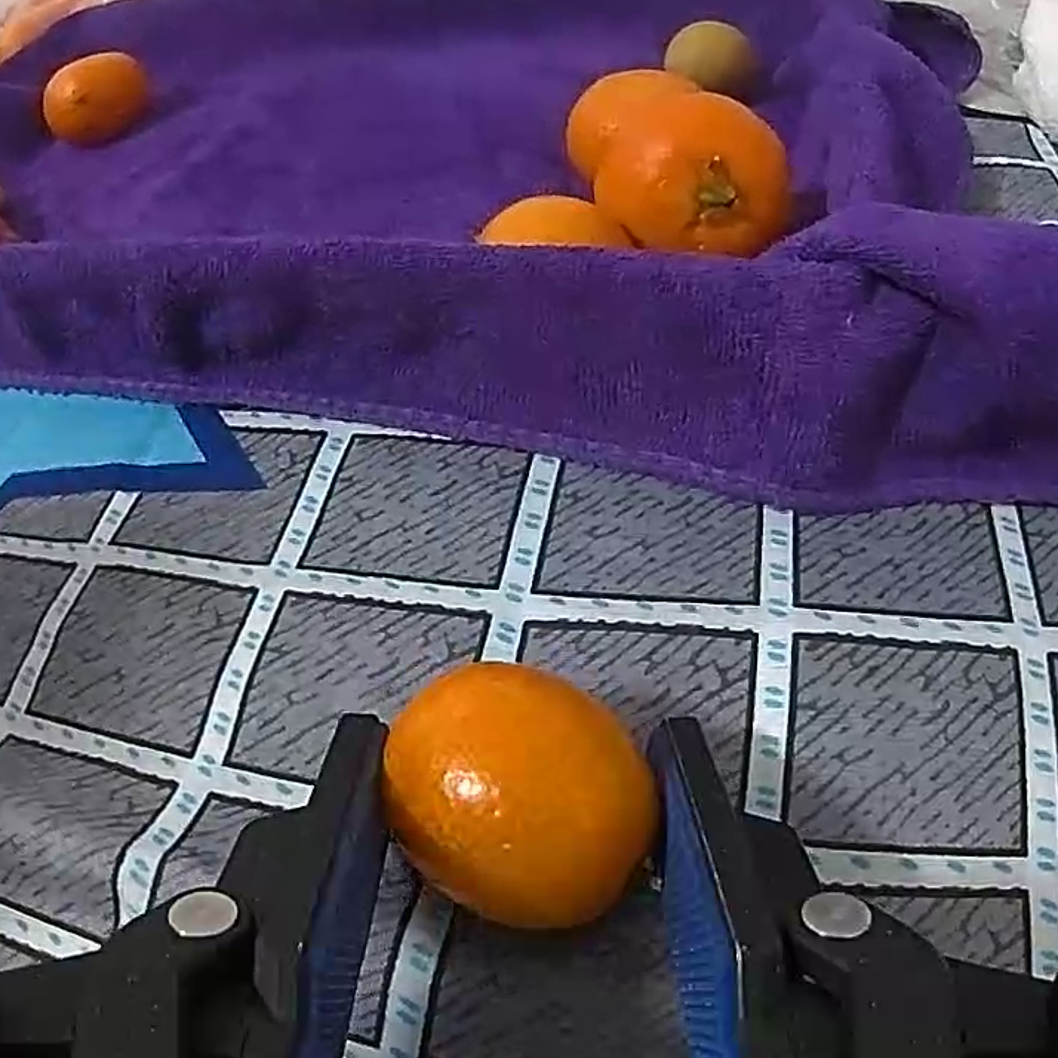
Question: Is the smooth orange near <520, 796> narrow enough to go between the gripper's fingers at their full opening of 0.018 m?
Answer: no

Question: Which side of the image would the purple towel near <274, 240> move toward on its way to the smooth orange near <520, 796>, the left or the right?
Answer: right

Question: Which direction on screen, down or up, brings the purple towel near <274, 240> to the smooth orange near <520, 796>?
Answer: down

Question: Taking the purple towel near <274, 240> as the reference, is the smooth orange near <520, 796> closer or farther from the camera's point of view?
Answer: closer

